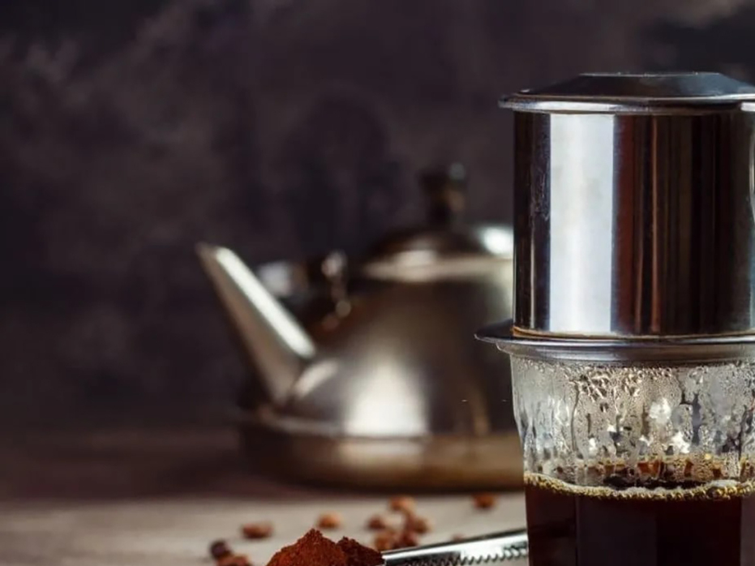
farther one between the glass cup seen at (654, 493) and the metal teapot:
The metal teapot.
